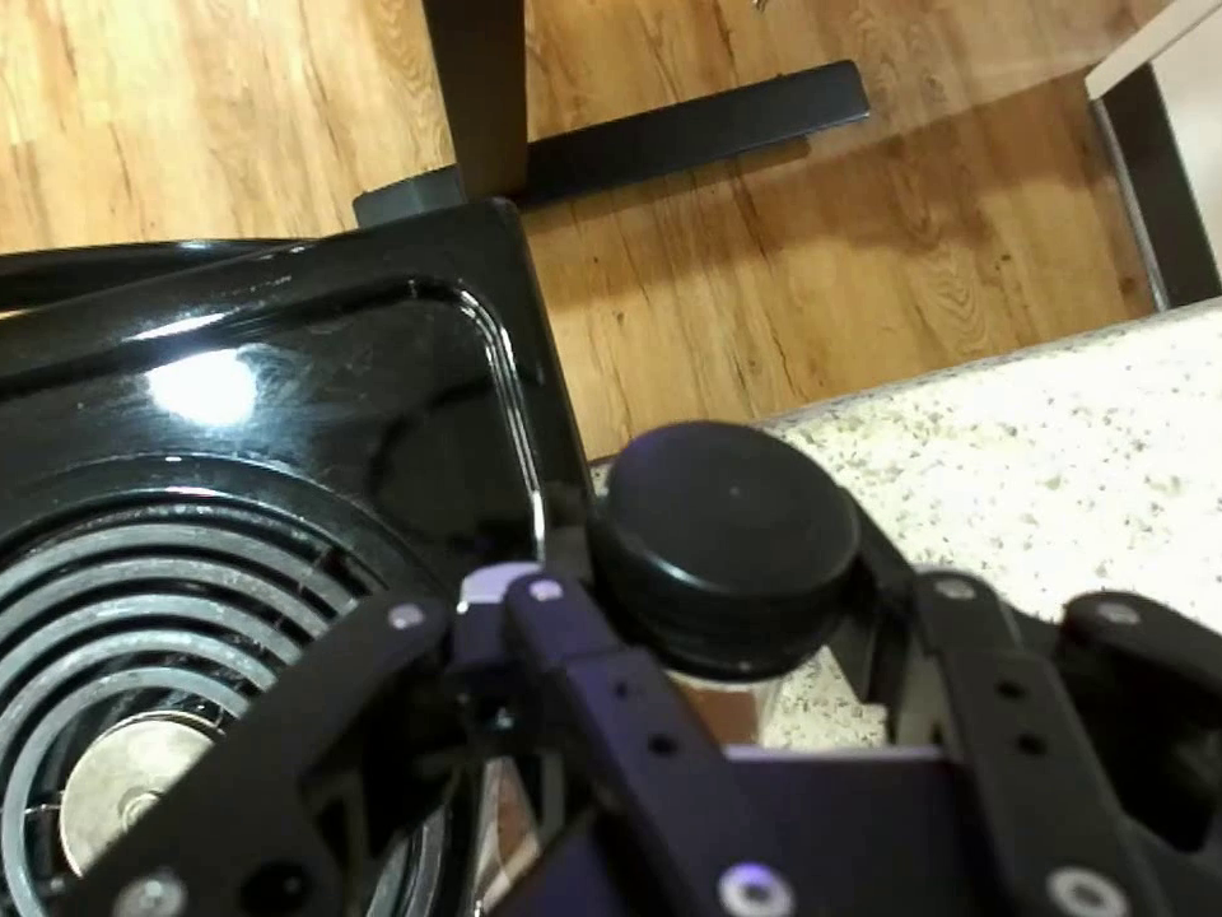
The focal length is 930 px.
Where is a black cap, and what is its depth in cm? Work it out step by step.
Location: (726, 524)
Opposite edges: (599, 511), (843, 592)
Size in pixels = sqrt((843 - 599)^2 + (592 - 511)^2) = 257 px
Real size ≈ 3.8 cm
Depth = focal length * real size / size in pixels = 930 * 3.8 / 257 = 13.8 cm
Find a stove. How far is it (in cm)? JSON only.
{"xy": [59, 507], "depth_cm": 31.9}
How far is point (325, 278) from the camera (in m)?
0.323
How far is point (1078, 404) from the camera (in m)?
0.378
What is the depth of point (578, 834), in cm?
8.7
